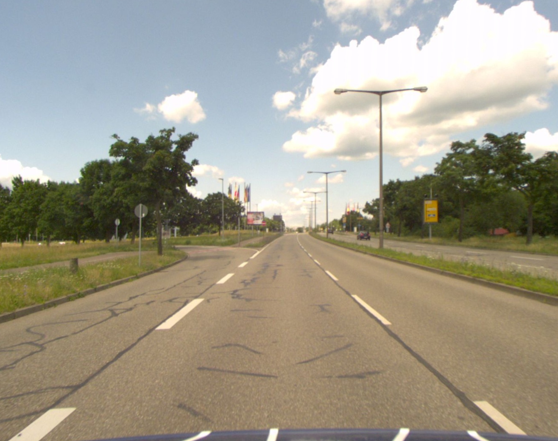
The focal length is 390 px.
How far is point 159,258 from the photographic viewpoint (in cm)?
2245

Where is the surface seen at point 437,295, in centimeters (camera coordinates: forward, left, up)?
(967, -398, -189)

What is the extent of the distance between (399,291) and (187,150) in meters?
17.3

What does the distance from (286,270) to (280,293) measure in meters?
6.23

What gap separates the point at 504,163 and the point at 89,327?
31.0 m

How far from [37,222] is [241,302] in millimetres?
71471

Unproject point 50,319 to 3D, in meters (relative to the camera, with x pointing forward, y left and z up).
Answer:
(8.16, 4.92, -2.13)

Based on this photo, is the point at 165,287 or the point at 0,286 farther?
the point at 165,287

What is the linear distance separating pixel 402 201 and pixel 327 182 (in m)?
11.0

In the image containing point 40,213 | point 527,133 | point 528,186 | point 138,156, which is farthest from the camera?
point 40,213

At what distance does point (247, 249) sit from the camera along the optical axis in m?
36.5

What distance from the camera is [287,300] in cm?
954

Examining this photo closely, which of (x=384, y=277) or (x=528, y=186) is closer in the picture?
(x=384, y=277)

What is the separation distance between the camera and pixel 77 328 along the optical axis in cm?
720

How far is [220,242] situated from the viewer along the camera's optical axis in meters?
49.6

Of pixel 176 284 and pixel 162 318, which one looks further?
pixel 176 284

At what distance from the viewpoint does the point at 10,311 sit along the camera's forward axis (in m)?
8.02

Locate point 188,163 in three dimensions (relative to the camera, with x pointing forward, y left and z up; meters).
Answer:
(24.20, 5.66, 3.49)

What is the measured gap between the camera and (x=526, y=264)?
723 inches

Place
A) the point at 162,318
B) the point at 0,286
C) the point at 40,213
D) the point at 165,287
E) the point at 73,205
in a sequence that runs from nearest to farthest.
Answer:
the point at 162,318 → the point at 0,286 → the point at 165,287 → the point at 73,205 → the point at 40,213

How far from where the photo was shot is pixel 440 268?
1381cm

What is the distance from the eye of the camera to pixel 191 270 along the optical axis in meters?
18.3

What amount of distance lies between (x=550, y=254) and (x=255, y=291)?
2326cm
